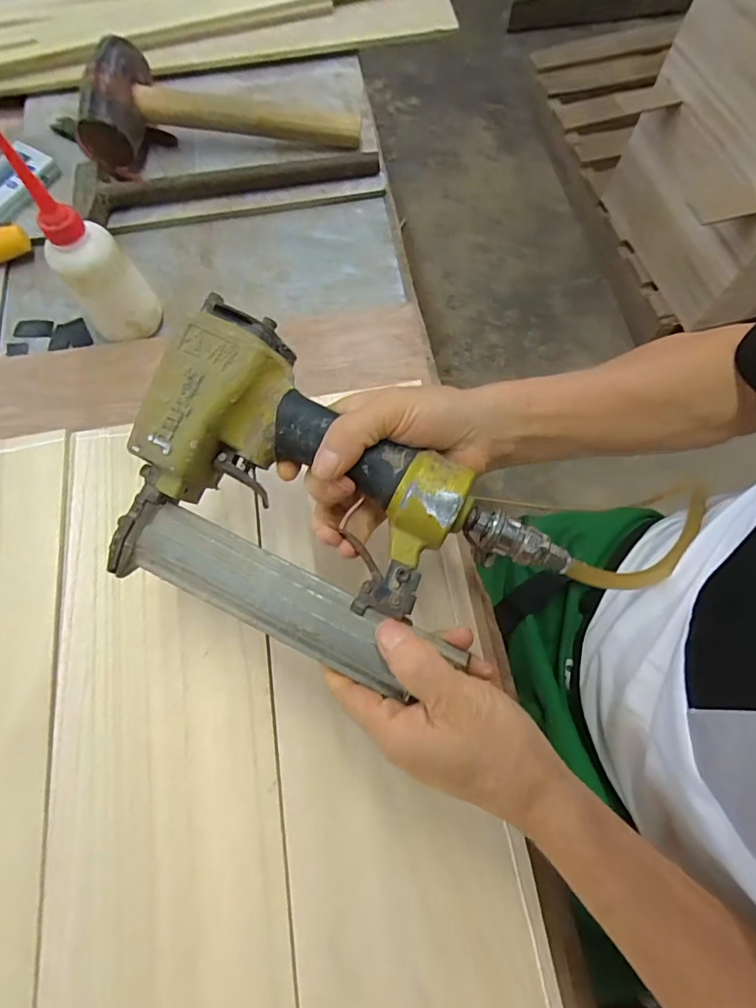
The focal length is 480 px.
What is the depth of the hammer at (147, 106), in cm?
49.5
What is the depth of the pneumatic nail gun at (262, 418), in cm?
28.7
